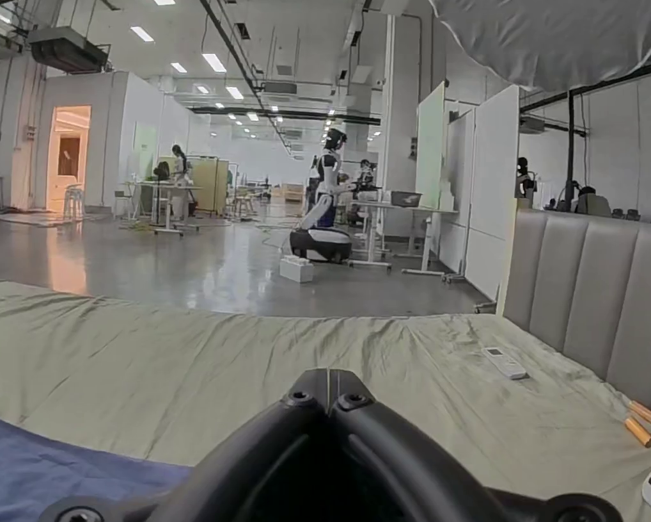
Q1. i need the depth for pixel column 177, row 32
Use metres. Leave out the unit.
A1. 6.07

Q2. Give me the depth of pixel column 208, row 202. Use metres. Leave out the unit.
A2. 6.59

Q3. camera to pixel column 417, row 48 distance pls
Use metres. Leave out the unit.
A3. 5.37

Q4. Next, the distance between pixel column 497, row 284 and pixel column 177, row 32. Use metres. Leave out the unit.
A4. 7.41

Q5. how far is it pixel column 208, row 202 to pixel column 495, row 152
Use metres. Leave out the unit.
A5. 5.32

Q6. Pixel column 495, row 152 further away than pixel column 103, row 239?
A6. No.

Q7. Distance from camera to pixel column 497, row 284: does it exceed 2 m?
A7. Yes.

